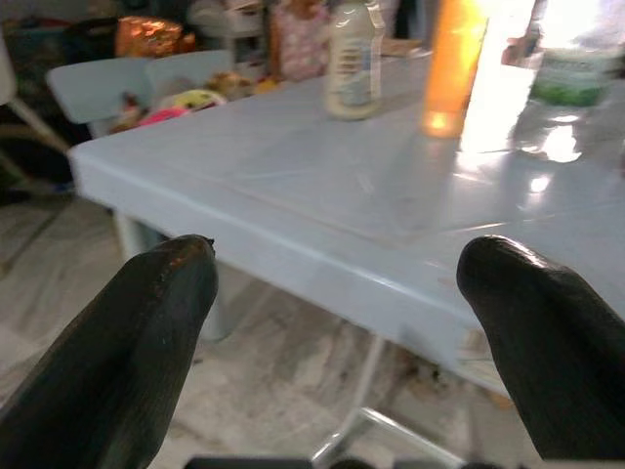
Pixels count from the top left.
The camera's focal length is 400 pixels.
The spot at pixel (600, 251) lies at roughly 0.254 m from the camera.
The spot at pixel (332, 117) lies at roughly 0.466 m from the camera.
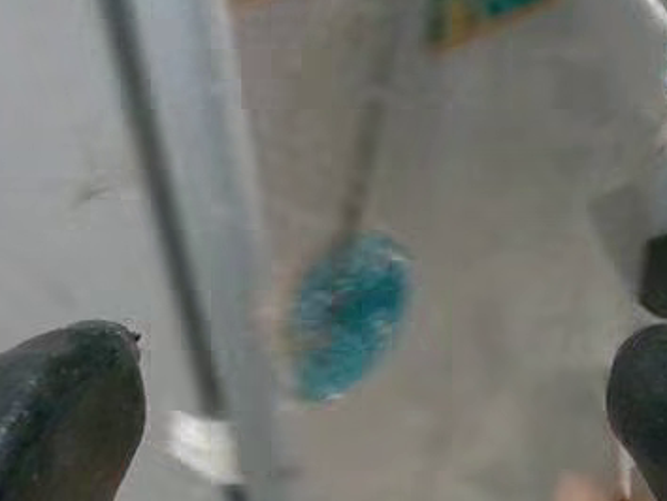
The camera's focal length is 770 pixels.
The spot at pixel (144, 51) lies at roughly 0.230 m from the camera.
The spot at pixel (27, 432) lies at roughly 0.067 m from the camera.
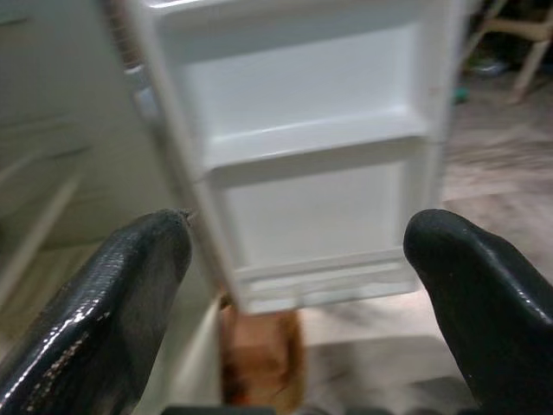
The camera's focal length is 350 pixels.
The spot at pixel (287, 336) lies at roughly 0.848 m from the camera.
The spot at pixel (282, 322) lies at roughly 0.823 m from the camera.
